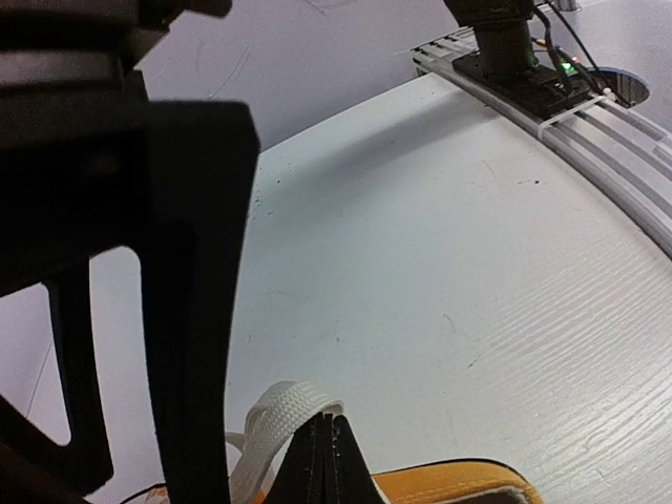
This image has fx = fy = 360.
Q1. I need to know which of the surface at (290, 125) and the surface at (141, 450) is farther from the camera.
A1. the surface at (290, 125)

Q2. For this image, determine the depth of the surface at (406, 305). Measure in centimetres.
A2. around 22.9 cm

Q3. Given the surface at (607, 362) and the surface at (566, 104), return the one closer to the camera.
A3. the surface at (607, 362)

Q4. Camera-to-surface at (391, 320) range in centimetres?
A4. around 22.6 cm

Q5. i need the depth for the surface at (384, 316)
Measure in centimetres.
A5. around 23.1 cm

